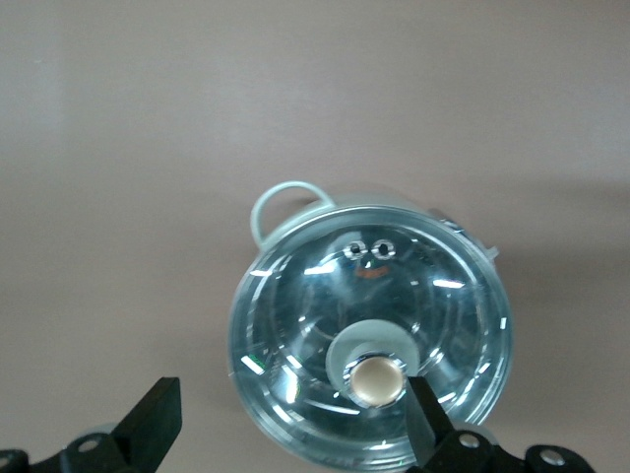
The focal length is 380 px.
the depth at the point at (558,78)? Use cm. 40.2
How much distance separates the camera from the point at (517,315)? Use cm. 44.7
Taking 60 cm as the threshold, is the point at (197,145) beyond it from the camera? Nope
